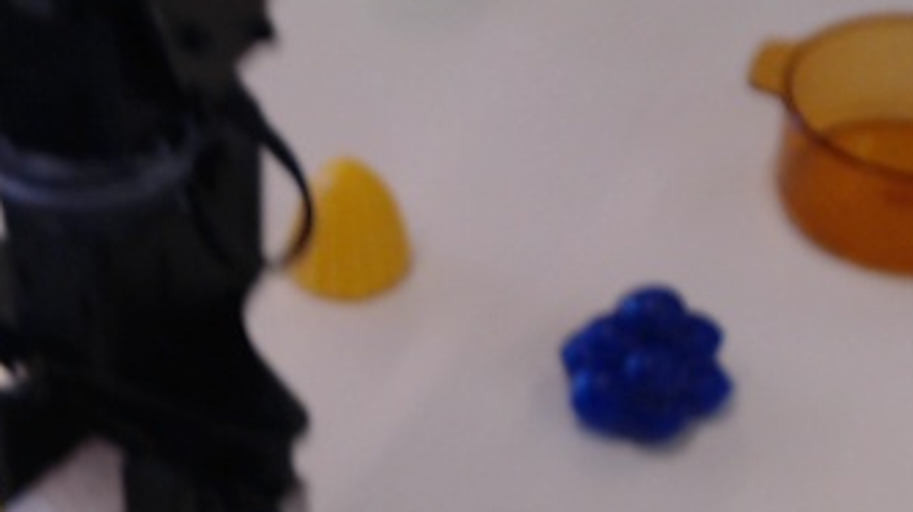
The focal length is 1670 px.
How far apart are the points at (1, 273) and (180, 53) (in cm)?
8.3
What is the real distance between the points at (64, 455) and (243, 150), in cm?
9.3
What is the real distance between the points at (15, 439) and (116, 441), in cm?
2.9
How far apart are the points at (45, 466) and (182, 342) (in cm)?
6.2
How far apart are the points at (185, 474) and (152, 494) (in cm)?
0.9
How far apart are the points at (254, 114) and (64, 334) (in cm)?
5.7
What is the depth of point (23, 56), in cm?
28.9
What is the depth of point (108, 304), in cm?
31.7
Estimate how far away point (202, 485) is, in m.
0.337
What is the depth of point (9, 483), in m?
0.373
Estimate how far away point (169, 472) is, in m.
0.330
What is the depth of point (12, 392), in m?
0.356
